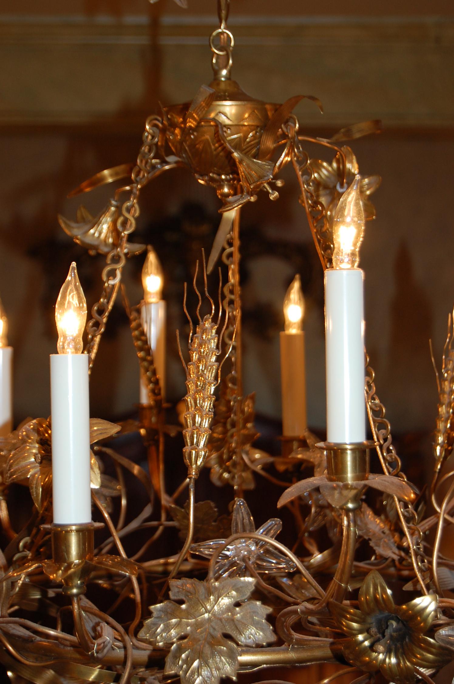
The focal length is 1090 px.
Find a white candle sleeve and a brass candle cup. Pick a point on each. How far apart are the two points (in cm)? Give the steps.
White candle sleeve: pixel (345, 356), depth ≈ 62.9 cm
Brass candle cup: pixel (71, 555), depth ≈ 61.6 cm
Gap in the image plane ≈ 19.3 cm
Depth gap = 62.9 - 61.6 = 1.3 cm
Distance = √(gap in the image plane² + depth gap²) = √(19.3² + 1.3²) = 19.3 cm
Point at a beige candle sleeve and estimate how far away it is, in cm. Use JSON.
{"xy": [294, 384], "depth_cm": 101.1}
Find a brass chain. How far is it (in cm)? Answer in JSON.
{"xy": [124, 232], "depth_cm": 80.6}
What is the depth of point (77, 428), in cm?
62.4
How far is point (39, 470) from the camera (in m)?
0.696
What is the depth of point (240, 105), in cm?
81.2
